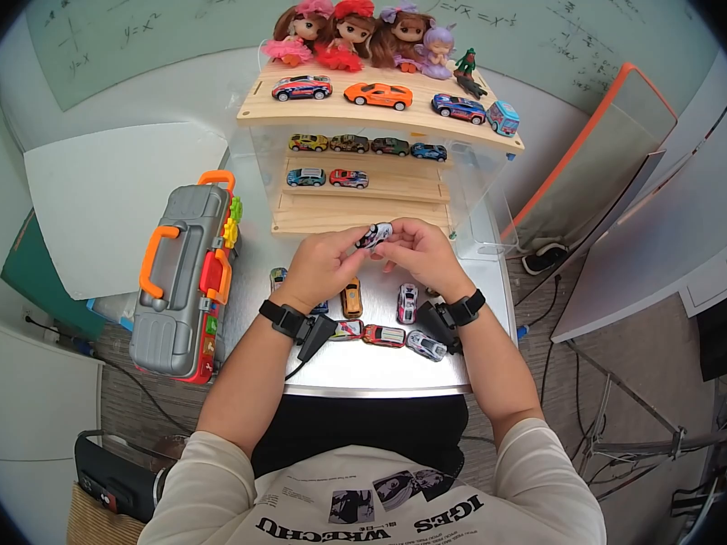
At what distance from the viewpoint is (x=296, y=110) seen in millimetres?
247

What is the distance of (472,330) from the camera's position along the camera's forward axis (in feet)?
1.208

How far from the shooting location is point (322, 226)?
467 millimetres

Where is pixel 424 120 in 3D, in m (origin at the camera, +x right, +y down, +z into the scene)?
(0.065, -0.162, 0.261)

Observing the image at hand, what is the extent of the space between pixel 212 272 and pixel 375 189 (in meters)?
0.297

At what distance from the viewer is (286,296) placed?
35.3cm

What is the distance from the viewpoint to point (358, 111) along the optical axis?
0.838ft

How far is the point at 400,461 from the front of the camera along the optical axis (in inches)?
13.04

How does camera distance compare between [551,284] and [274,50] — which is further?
[551,284]

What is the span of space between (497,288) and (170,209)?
558 mm

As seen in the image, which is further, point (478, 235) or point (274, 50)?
point (478, 235)

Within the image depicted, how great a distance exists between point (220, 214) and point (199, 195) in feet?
0.145

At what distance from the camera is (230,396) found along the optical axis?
28.9 cm

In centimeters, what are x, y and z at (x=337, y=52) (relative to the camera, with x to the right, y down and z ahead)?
(-3.2, -28.1, 27.3)

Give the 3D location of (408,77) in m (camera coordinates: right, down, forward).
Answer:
(0.061, -0.258, 0.300)

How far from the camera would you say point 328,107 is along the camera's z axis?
0.252m

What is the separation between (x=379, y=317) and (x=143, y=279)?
1.108ft

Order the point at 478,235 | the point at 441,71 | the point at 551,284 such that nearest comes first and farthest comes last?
the point at 441,71, the point at 478,235, the point at 551,284

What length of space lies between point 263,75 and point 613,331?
224.0cm

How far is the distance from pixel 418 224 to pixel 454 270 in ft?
0.261

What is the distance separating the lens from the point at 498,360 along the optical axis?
0.349 meters

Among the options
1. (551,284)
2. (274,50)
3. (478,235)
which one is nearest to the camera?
(274,50)

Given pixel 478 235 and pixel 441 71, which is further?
pixel 478 235
